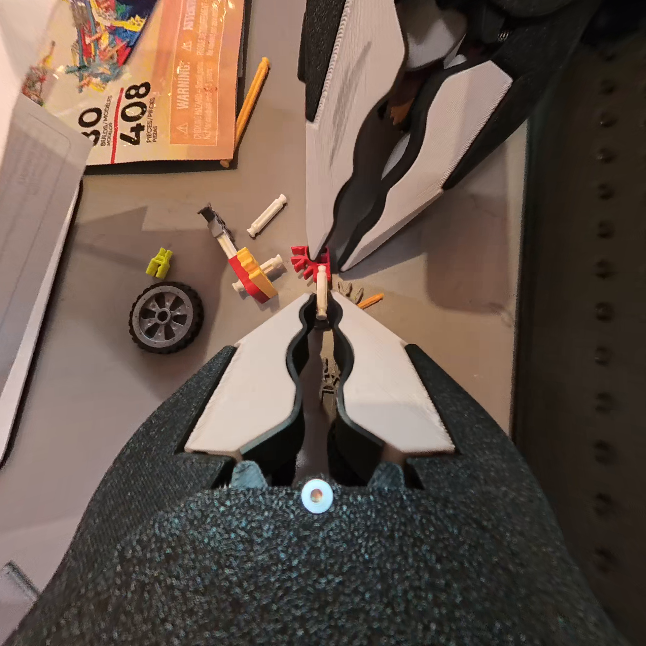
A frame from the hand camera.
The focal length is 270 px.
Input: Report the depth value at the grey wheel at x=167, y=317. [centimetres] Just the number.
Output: 16.4
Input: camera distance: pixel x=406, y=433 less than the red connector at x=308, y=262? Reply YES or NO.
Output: YES
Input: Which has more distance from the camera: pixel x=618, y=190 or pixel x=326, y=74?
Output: pixel x=618, y=190
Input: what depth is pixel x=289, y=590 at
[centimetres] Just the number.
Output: 4.1
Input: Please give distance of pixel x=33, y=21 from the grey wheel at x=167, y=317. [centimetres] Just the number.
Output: 12.2
